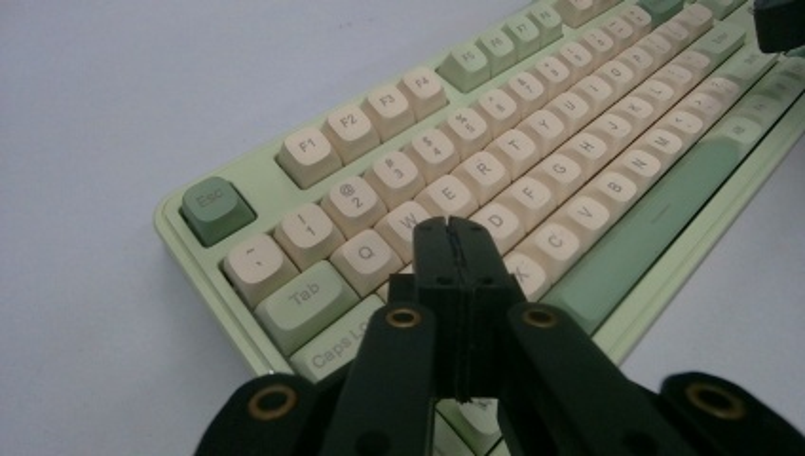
Camera-to-long green space bar @ <654, 219> range (meters)? Tell me briefly.
That's 0.149 meters.
Give the depth of the green Esc key relative to the camera. I need it in meters. Tell me briefly.
That's 0.133 meters.
